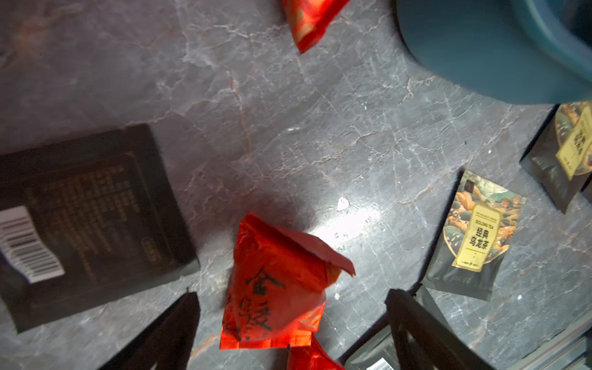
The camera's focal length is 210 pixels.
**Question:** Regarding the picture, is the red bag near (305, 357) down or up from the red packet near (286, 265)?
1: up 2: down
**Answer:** 2: down

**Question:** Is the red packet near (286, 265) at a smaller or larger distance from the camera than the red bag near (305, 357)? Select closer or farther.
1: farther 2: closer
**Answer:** 2: closer

